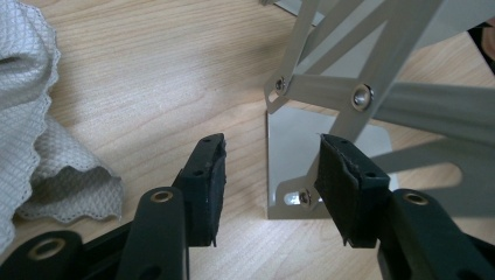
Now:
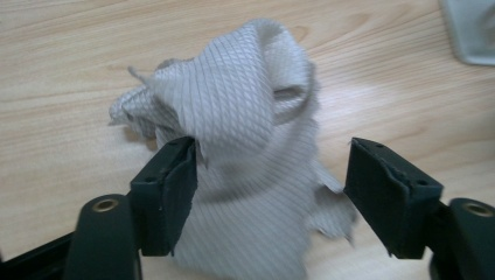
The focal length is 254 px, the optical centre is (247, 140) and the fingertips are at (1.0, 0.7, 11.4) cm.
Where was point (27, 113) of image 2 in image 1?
out of view
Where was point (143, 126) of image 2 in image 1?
out of view
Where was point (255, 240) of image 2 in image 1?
out of view
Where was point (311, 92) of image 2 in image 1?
[51, 62]
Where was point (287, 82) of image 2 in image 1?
[7, 49]
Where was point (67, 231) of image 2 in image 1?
out of view
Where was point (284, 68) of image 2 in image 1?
[2, 31]
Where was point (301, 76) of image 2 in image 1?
[29, 42]
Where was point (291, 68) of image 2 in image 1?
[11, 32]
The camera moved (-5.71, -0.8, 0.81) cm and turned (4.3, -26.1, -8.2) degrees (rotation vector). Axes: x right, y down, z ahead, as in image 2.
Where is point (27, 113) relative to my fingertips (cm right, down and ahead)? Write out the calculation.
Match in image 1: out of view, so can't triangulate
Depth by eye: about 15.6 cm
Right of the camera: about -13.7 cm
Down from the camera: about -1.7 cm
Offset = (right, down, depth) - fingertips = (-13.7, -1.7, 15.6) - (1.0, 0.7, 11.4) = (-14.7, -2.4, 4.2) cm
Between the fingers? no
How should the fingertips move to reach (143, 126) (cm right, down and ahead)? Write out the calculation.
Match in image 1: out of view, so can't triangulate
Depth by eye: about 13.7 cm
Right of the camera = (x - centre x) * depth / focal length = (143 - 247) * 13.7 / 254 = -5.6 cm
Down from the camera = (y - centre y) * depth / focal length = (126 - 140) * 13.7 / 254 = -0.8 cm
Offset = (right, down, depth) - fingertips = (-5.6, -0.8, 13.7) - (1.0, 0.7, 11.4) = (-6.6, -1.5, 2.3) cm
Between the fingers? no
